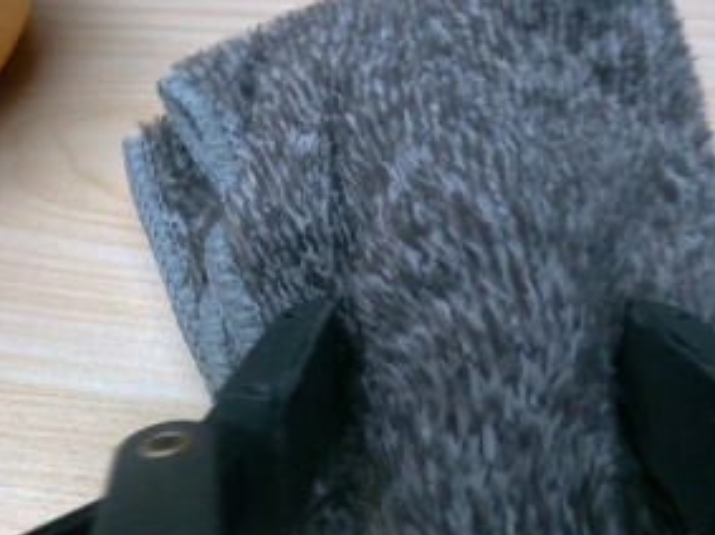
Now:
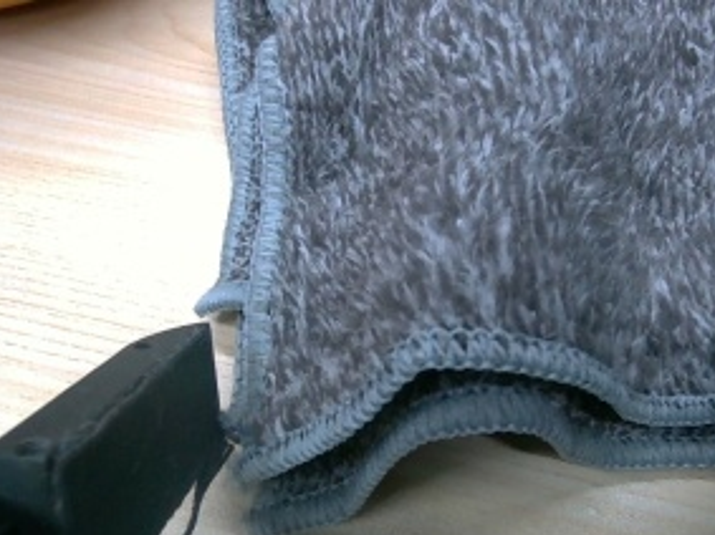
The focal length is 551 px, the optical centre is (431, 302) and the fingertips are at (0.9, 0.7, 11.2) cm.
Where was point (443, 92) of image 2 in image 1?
[420, 324]
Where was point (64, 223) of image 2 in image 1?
out of view
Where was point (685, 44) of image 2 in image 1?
[665, 173]
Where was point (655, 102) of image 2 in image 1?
[632, 255]
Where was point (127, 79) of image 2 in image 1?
[25, 246]
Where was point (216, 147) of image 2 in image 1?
[156, 335]
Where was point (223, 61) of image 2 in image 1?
[157, 245]
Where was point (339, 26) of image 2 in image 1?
[297, 214]
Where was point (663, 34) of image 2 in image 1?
[642, 162]
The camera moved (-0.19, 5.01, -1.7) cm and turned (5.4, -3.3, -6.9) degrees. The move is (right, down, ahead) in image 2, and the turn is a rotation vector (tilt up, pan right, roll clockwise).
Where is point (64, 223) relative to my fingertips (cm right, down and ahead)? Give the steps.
Match in image 1: out of view, so can't triangulate
Depth ≈ 13.3 cm
Right of the camera = (x - centre x) · depth / focal length = (64 - 431) · 13.3 / 551 = -8.9 cm
Down from the camera = (y - centre y) · depth / focal length = (223 - 302) · 13.3 / 551 = -1.9 cm
Offset = (right, down, depth) - fingertips = (-8.9, -1.9, 13.3) - (0.9, 0.7, 11.2) = (-9.8, -2.6, 2.1) cm
Would closing now pinch that exact spot? no
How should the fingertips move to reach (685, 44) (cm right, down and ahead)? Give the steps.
Match in image 1: (665, 173)
Lens distortion: small
With the camera's turn undone = (665, 173) rotated by (-5.4, 3.3, 6.9) degrees = (710, 255)
Disparity in y = 255 - 44 = 211 px
Pixels from centre = 255 - 302 = -47 px
Depth = (focal length · move down - pixels from centre · move ahead) / disparity = (551 · 5.01 - (-47) · (-1.7)) / 211 = (2760.51 - 79.9) / 211 = 2680.61 / 211 = 12.7 cm
Right of the camera = (x - centre x) · depth / focal length = (685 - 431) · 12.7 / 551 = 5.9 cm
Down from the camera = (y - centre y) · depth / focal length = (44 - 302) · 12.7 / 551 = -5.9 cm
Offset = (right, down, depth) - fingertips = (5.9, -5.9, 12.7) - (0.9, 0.7, 11.2) = (5.0, -6.6, 1.5) cm
Would closing now pinch that exact spot? no
